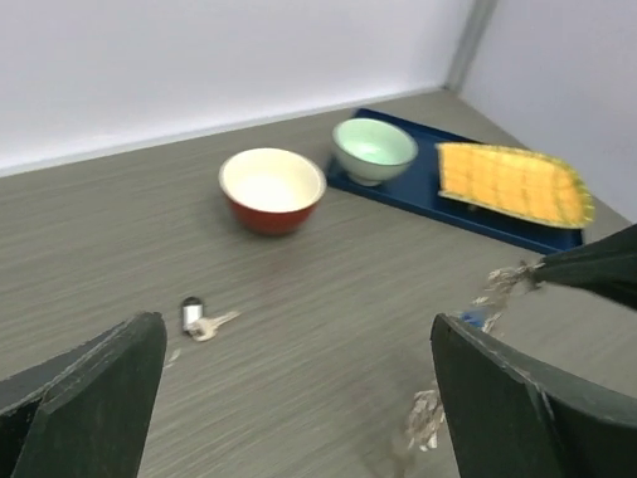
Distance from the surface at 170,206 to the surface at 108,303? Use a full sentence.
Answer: From the surface at 108,303 to the surface at 170,206 it is 15.6 cm.
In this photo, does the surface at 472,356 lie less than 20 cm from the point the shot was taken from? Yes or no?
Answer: Yes
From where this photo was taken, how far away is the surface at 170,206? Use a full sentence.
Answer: Relative to the camera, the surface at 170,206 sits at a depth of 59.2 cm.
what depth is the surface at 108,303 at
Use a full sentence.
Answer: In this image, the depth of the surface at 108,303 is roughly 47.6 cm.
